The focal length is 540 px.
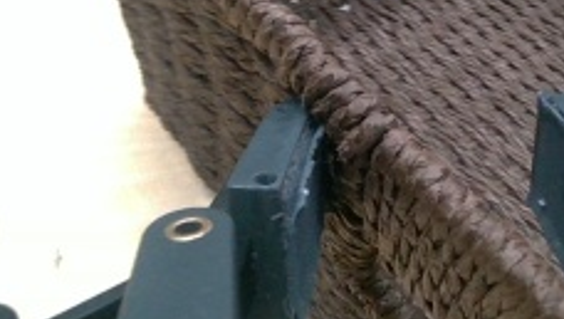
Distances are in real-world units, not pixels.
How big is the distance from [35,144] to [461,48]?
191 millimetres

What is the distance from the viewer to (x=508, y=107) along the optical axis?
22.9 centimetres

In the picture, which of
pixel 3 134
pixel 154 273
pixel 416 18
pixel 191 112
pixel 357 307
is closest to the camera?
pixel 154 273

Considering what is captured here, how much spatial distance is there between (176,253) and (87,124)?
0.187m

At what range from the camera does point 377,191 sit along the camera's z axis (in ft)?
0.286

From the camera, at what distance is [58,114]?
243mm

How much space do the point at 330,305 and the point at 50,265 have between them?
10.2cm

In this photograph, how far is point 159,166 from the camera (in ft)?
0.744

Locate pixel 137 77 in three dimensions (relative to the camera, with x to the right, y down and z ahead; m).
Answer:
(-0.065, -0.038, 0.257)

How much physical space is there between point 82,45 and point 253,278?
223 mm

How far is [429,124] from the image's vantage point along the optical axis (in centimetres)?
22.4

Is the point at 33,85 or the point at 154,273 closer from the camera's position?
the point at 154,273

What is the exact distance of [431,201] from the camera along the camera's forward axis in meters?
0.076

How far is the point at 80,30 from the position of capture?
276 mm

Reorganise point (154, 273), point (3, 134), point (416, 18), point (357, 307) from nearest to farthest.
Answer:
point (154, 273) < point (357, 307) < point (3, 134) < point (416, 18)

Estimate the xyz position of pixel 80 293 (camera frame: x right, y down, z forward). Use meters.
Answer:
(-0.065, 0.043, 0.196)

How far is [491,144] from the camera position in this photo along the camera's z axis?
0.217m

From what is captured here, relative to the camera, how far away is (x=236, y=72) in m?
0.133

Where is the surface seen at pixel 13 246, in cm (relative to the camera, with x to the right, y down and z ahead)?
(-9.1, 2.9, 20.7)

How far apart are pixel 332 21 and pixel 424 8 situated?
5.0 cm

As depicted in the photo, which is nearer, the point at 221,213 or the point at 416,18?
the point at 221,213

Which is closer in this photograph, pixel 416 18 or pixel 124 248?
pixel 124 248

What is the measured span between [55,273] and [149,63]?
0.079 metres
